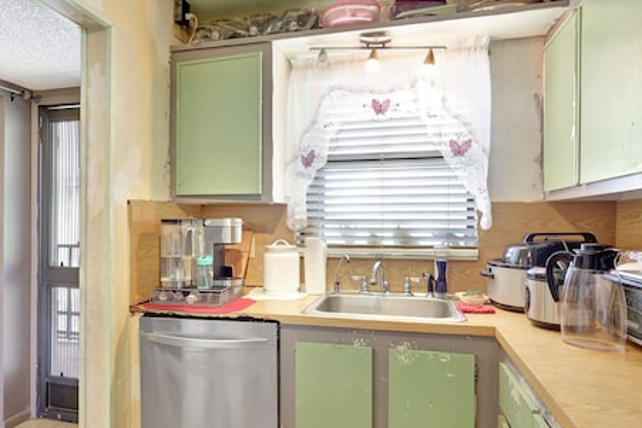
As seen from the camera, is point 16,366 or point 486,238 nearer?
point 486,238

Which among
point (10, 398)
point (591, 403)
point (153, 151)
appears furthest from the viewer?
point (10, 398)

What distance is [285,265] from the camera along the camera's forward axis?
212 centimetres

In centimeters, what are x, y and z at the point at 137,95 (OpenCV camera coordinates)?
(-90, -58, 202)

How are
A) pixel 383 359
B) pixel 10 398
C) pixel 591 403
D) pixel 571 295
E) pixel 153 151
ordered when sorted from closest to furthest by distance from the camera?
pixel 591 403
pixel 571 295
pixel 383 359
pixel 153 151
pixel 10 398

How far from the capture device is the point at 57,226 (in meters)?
2.86

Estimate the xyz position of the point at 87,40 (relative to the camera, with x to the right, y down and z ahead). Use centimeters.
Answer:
(-105, -77, 185)

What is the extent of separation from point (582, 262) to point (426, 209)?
954 millimetres

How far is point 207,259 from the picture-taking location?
6.74 feet

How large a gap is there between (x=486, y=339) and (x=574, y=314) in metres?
0.31

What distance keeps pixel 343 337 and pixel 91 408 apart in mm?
1185

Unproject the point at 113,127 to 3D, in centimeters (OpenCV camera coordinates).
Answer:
(-94, -39, 184)

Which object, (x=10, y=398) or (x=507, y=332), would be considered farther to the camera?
(x=10, y=398)

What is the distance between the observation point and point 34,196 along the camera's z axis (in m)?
2.83

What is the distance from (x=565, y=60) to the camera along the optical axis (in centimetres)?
180

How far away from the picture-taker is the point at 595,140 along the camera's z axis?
1491 mm

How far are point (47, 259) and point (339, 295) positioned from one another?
2149 mm

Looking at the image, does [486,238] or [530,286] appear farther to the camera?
[486,238]

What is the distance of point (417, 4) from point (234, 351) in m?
1.83

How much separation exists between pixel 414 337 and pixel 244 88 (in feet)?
4.81

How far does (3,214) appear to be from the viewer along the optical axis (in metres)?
2.61

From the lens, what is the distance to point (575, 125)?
1.67 m

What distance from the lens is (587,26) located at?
1.59 metres
